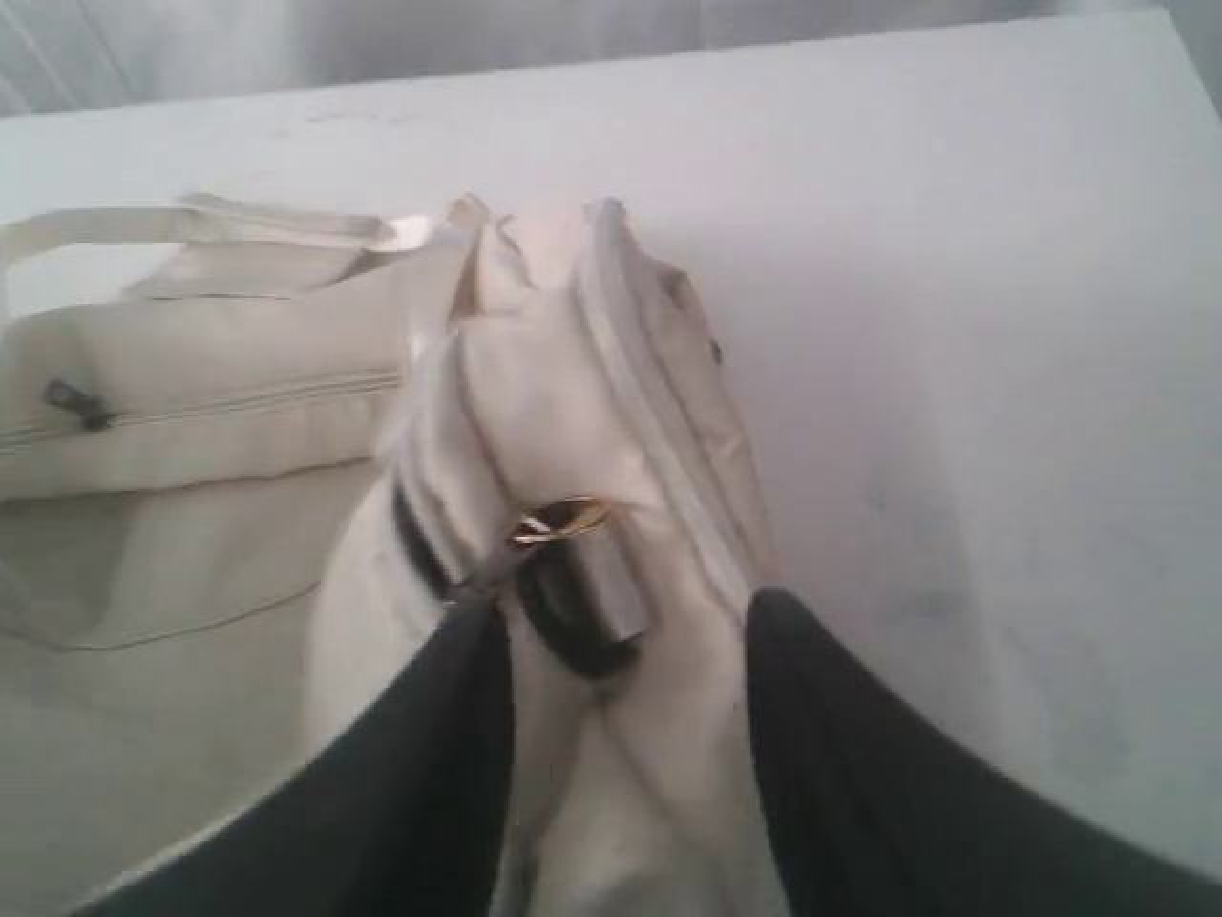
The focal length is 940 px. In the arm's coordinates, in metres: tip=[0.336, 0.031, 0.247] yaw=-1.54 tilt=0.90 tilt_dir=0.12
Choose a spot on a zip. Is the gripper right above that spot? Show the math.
Zip: at (375, 381)
Spot straight below the gripper: (655, 814)
Offset right in the picture ≈ -0.122 m
Offset up in the picture ≈ 0.191 m
Picture right, in the arm's axes = (cos(yaw), sin(yaw)) = (cos(-1.54), sin(-1.54)) = (0.031, -1.000)
Picture up, in the arm's axes = (-sin(yaw), cos(yaw)) = (1.000, 0.031)
Move = offset right × picture right + offset up × picture up = -0.122 × (0.031, -1.000) + 0.191 × (1.000, 0.031) = (0.187, 0.128) m
Goal = tip + move = (0.336, 0.031) + (0.187, 0.128) = (0.523, 0.159) m
Length of the move = √(0.187² + 0.128²) = 0.227 m
Lined up (within 0.02 m)? 0.227 ≥ 0.02, so no
